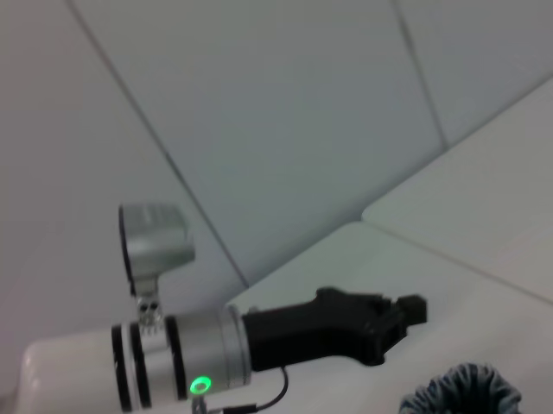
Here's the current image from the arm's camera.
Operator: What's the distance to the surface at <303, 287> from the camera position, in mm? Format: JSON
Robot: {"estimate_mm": 706}
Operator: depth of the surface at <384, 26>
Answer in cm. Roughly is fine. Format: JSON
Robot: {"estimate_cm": 74}
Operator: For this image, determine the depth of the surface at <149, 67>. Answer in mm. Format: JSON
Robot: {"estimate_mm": 642}
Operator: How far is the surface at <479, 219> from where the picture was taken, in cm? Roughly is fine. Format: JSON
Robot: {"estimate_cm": 66}
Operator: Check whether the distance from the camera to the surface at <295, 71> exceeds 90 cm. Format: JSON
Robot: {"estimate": false}
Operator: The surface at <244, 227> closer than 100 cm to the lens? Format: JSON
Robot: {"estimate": true}
